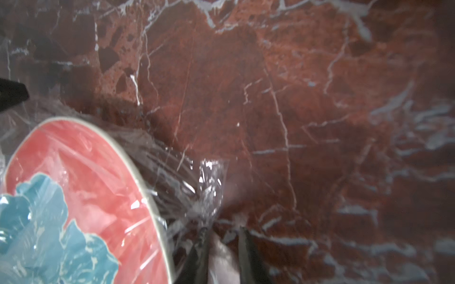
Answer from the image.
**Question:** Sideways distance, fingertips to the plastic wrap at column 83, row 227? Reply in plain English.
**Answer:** The left-right offset of the plastic wrap at column 83, row 227 with respect to the end effector is 11.9 cm to the left.

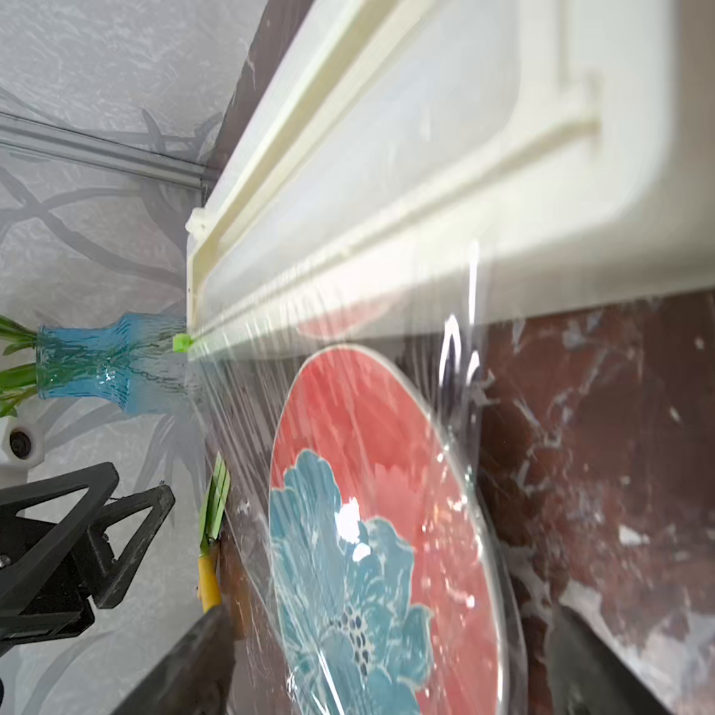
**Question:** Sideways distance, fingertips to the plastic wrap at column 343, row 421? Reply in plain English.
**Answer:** The left-right offset of the plastic wrap at column 343, row 421 with respect to the end effector is 2.6 cm to the left.

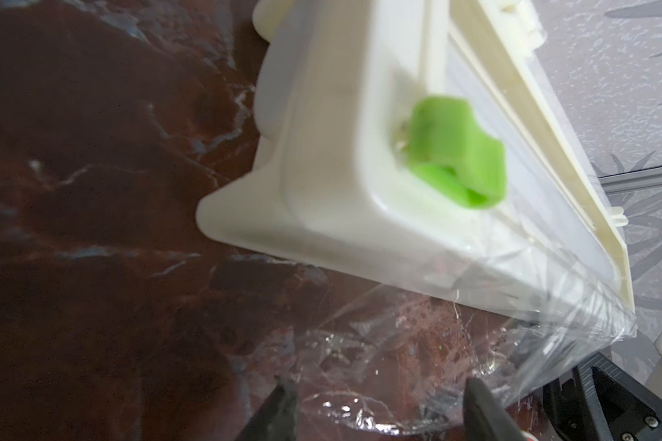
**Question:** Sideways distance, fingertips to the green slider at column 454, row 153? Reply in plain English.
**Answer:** The left-right offset of the green slider at column 454, row 153 with respect to the end effector is 1.1 cm to the right.

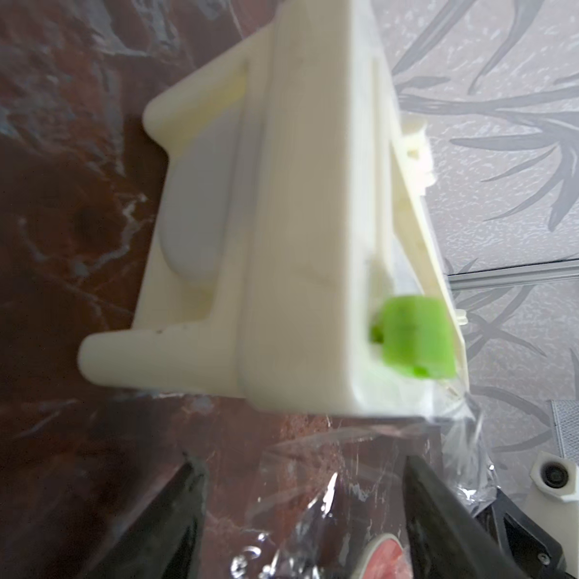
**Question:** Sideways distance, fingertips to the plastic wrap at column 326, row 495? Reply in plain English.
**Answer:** The left-right offset of the plastic wrap at column 326, row 495 with respect to the end effector is 1.4 cm to the right.

